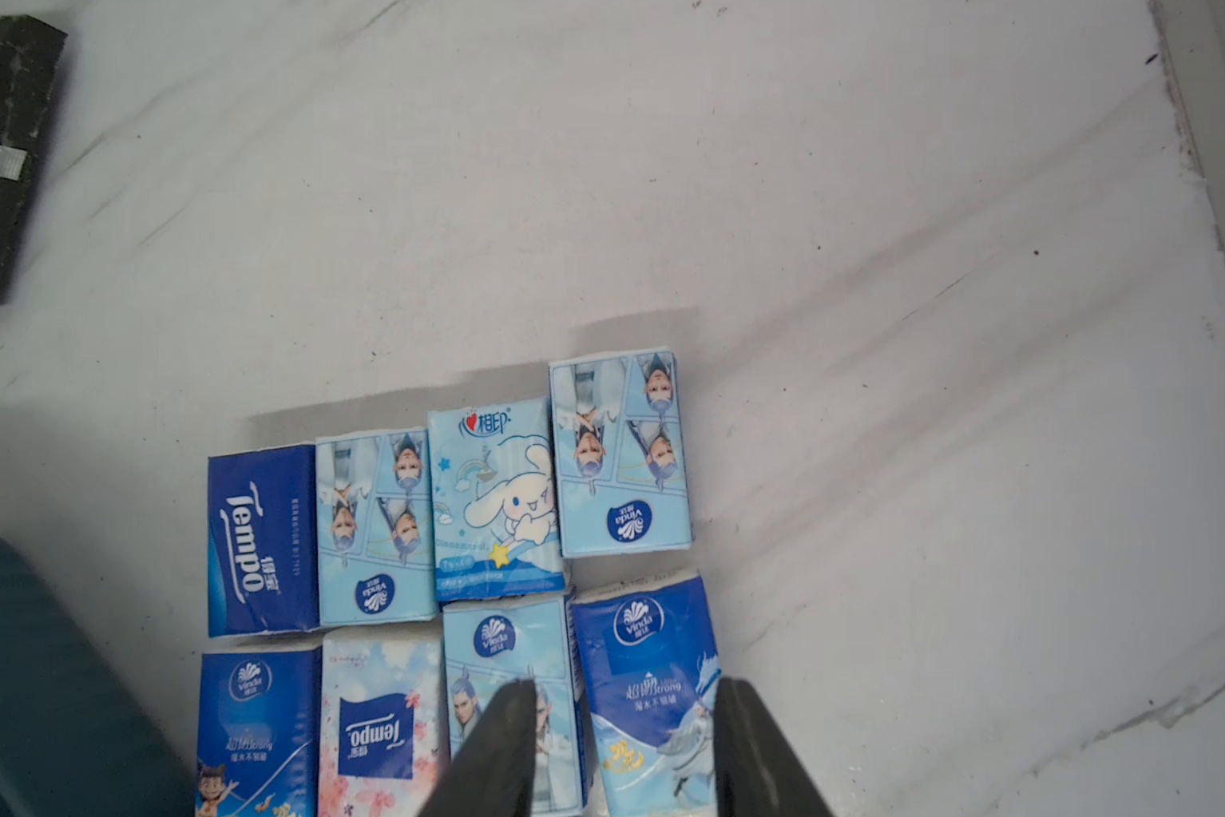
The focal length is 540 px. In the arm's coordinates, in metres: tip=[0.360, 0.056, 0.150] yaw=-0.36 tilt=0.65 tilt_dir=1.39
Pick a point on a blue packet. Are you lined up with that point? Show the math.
Blue packet: pixel (642, 622)
Going straight down, the gripper lands at: (663, 603)
Offset right in the image ≈ -0.008 m
Offset up in the image ≈ -0.006 m
Image right, in the arm's axes = (cos(yaw), sin(yaw)) = (cos(-0.36), sin(-0.36)) = (0.936, -0.352)
Image up, in the arm's axes = (-sin(yaw), cos(yaw)) = (0.352, 0.936)
Move = offset right * image right + offset up * image up = -0.008 * (0.936, -0.352) + (-0.006) * (0.352, 0.936) = (-0.010, -0.003) m
Target = tip + move = (0.360, 0.056) + (-0.010, -0.003) = (0.350, 0.053) m
Distance to move = sqrt((-0.010)^2 + (-0.003)^2) = 0.010 m
Lined up (within 0.02 m)? 0.010 < 0.02, so yes
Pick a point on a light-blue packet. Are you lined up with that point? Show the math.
Light-blue packet: pixel (370, 466)
Going straight down, the gripper lands at: (663, 603)
Offset right in the image ≈ -0.121 m
Offset up in the image ≈ 0.047 m
Image right, in the arm's axes = (cos(yaw), sin(yaw)) = (cos(-0.36), sin(-0.36)) = (0.936, -0.352)
Image up, in the arm's axes = (-sin(yaw), cos(yaw)) = (0.352, 0.936)
Move = offset right * image right + offset up * image up = -0.121 * (0.936, -0.352) + 0.047 * (0.352, 0.936) = (-0.097, 0.087) m
Target = tip + move = (0.360, 0.056) + (-0.097, 0.087) = (0.263, 0.143) m
Distance to move = sqrt((-0.097)^2 + 0.087^2) = 0.130 m
Lined up (within 0.02 m)? 0.130 >= 0.02, so no
